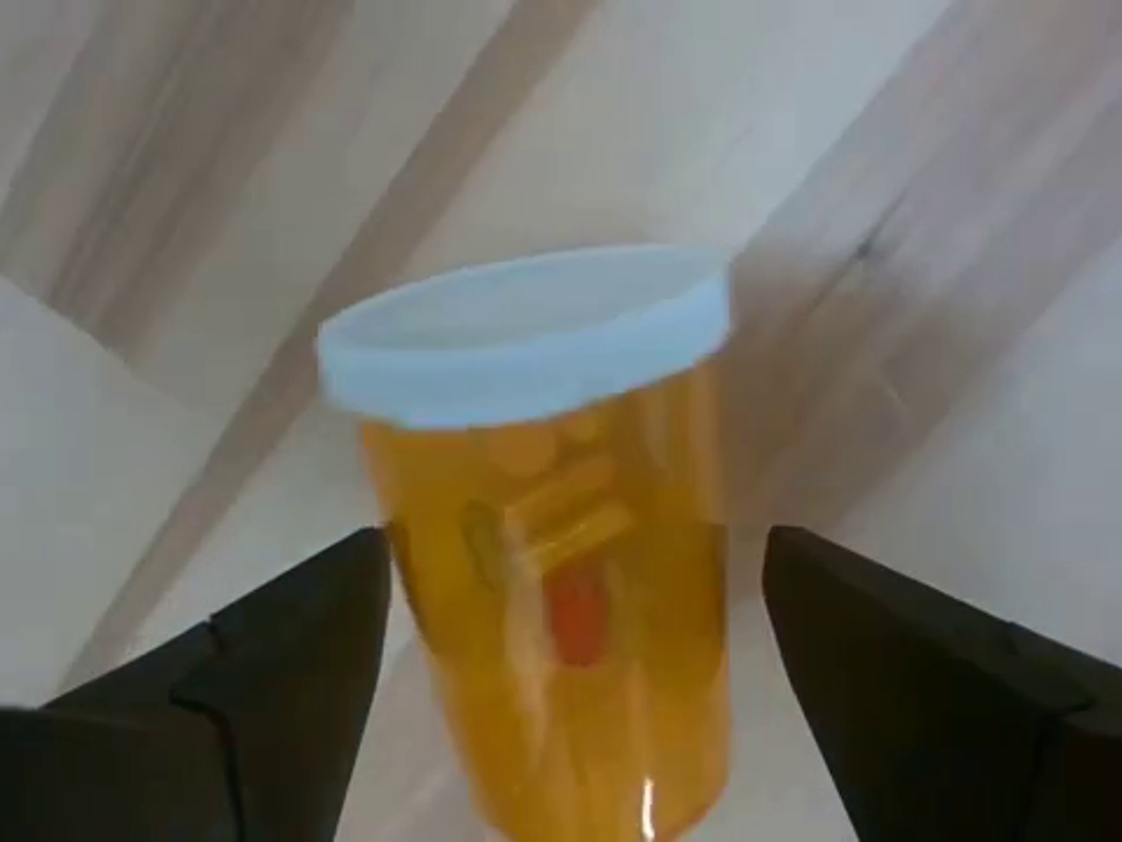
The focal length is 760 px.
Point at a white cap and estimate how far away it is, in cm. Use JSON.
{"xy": [492, 347], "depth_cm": 8.5}
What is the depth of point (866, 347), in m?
0.107
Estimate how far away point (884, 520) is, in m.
0.115
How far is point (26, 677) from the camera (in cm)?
13.3
